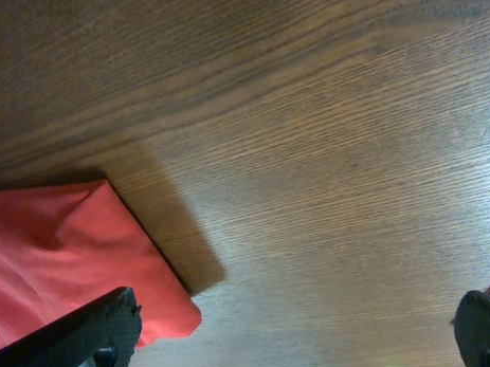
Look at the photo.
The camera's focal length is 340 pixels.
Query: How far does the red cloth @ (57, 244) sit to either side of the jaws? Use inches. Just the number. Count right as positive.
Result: -6.0
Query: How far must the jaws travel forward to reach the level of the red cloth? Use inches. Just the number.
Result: 4.2
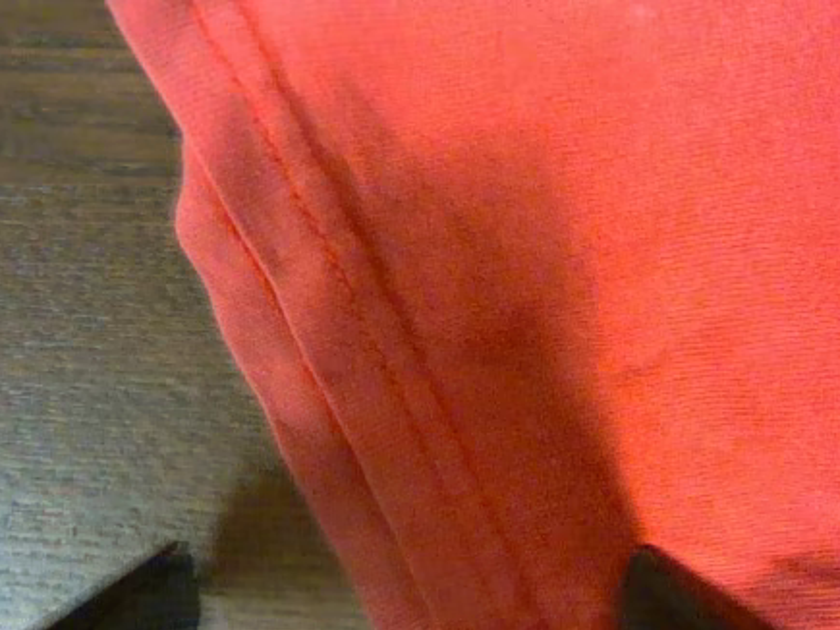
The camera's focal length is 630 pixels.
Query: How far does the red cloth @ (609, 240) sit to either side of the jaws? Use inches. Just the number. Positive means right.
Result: 1.2
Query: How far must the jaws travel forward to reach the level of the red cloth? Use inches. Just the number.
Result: 0.9
